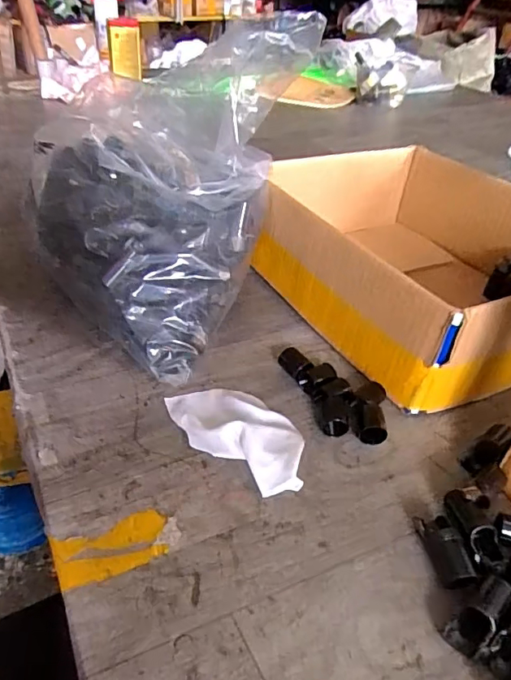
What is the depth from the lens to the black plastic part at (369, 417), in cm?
42.9
